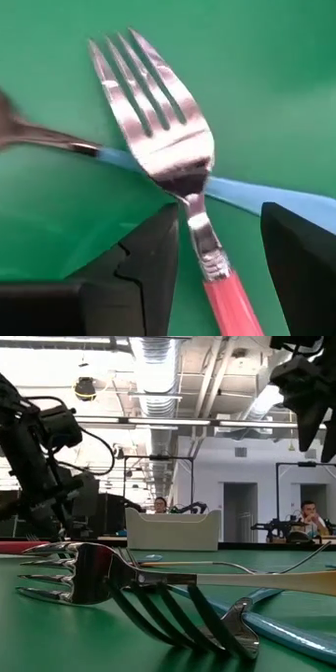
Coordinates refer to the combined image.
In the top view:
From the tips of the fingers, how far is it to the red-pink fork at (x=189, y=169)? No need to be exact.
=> 2 cm
